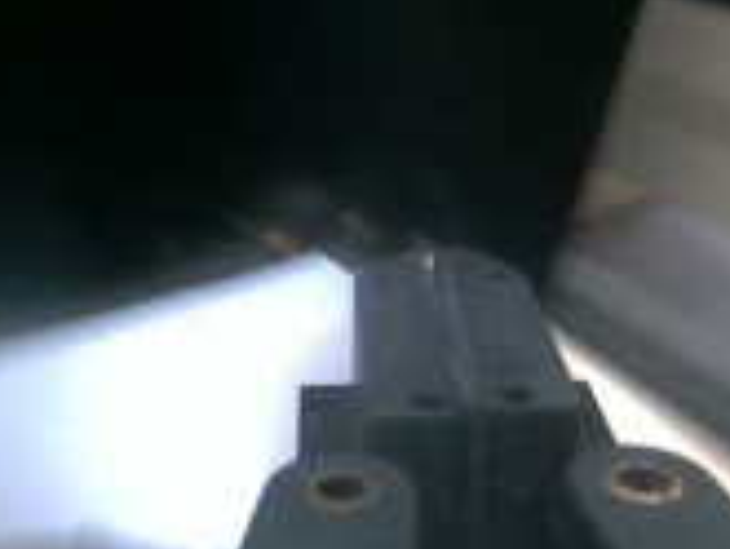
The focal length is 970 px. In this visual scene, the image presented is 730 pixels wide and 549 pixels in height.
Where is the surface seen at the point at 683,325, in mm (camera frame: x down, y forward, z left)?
(96, 1840, -603)

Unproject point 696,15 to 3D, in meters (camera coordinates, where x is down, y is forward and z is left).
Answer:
(-0.412, 1.539, -0.527)

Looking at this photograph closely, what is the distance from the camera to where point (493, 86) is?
1.40m

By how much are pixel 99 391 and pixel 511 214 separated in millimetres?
1085

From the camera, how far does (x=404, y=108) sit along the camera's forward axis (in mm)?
1277

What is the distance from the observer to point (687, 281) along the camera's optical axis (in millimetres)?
1967

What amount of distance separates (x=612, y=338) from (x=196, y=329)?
1.35m

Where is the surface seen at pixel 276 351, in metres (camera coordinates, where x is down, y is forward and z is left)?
(0.045, 0.555, 0.051)

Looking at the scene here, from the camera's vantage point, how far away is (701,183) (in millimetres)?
1638

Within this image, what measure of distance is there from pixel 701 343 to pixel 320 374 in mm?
1415

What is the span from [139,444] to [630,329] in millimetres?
1474

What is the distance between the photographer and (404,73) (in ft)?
4.09

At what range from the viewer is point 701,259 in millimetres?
2046

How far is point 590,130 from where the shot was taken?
1.45 meters

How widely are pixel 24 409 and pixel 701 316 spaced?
1.60 meters

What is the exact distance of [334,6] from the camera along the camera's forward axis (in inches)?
44.09

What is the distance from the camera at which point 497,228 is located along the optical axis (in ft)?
5.04
